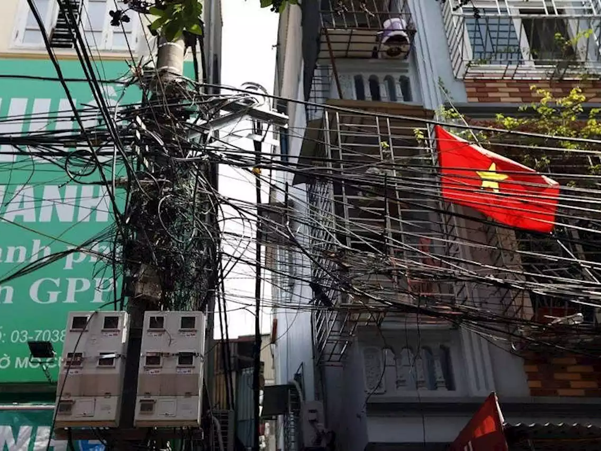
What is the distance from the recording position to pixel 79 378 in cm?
468

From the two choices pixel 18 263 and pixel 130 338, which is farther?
pixel 18 263

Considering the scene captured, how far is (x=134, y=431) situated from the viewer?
189 inches

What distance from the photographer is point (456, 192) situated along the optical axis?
22.8 feet

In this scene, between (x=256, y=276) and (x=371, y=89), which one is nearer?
(x=256, y=276)

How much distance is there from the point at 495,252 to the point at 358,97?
9.18 feet

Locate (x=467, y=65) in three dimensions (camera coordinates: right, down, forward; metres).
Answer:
(2.30, -2.20, 9.01)

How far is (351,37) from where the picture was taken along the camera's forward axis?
8.80 m

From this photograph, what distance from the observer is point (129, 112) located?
18.1 ft

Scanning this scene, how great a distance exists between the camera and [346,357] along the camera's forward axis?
752 cm

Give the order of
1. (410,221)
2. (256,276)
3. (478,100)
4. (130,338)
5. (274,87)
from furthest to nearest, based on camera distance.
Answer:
(274,87) > (478,100) > (410,221) > (256,276) > (130,338)

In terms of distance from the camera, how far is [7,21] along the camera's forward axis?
11.4 m

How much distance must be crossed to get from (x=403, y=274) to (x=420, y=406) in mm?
1772

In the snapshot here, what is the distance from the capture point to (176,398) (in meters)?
4.66

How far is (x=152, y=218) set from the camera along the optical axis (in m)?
5.61

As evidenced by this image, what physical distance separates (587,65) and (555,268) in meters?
3.78

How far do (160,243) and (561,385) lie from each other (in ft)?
14.2

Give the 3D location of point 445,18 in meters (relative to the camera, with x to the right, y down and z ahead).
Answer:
(2.17, -3.11, 9.82)

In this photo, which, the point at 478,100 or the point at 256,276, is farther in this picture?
the point at 478,100

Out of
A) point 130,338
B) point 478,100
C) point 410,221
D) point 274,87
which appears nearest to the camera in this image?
point 130,338

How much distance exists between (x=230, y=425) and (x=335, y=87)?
472 cm

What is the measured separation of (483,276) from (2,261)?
247 inches

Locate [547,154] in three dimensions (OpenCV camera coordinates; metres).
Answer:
(3.04, -0.88, 8.03)
